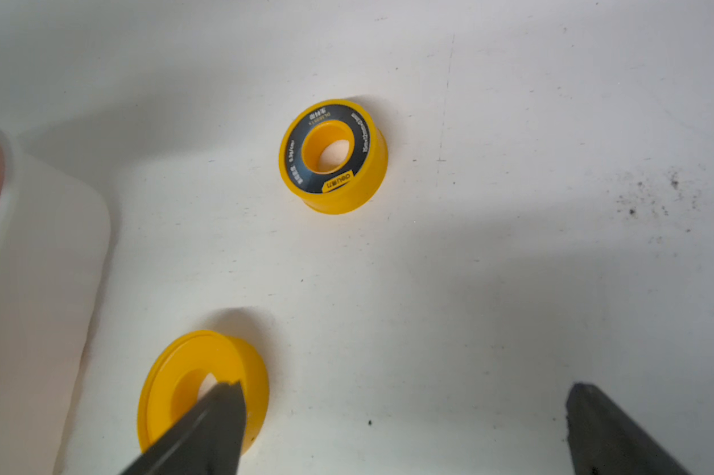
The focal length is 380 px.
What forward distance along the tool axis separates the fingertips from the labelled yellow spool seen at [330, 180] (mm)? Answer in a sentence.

The axial distance from the jaws to the labelled yellow spool seen at [330, 180] is 108mm.

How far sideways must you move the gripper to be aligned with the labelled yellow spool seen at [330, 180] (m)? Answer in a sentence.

The sideways correction needed to align the end effector with the labelled yellow spool seen at [330, 180] is 0.034m left.

